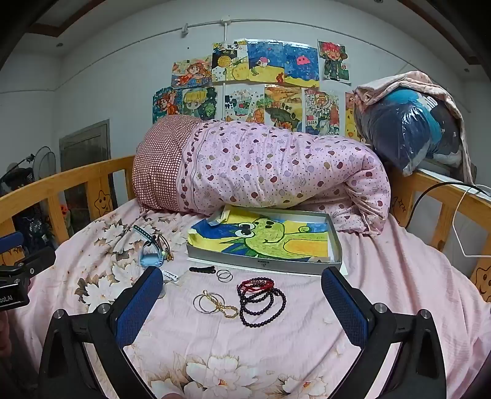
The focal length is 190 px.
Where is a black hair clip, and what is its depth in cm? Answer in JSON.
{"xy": [201, 270], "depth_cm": 38.4}
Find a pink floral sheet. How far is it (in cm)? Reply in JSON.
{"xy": [383, 276], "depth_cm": 30.2}
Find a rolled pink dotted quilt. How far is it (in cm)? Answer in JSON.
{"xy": [276, 172], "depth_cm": 52.3}
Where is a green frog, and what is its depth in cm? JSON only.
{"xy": [264, 234], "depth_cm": 51.8}
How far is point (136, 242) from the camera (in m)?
0.461
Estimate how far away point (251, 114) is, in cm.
113.0
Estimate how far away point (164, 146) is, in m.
0.624
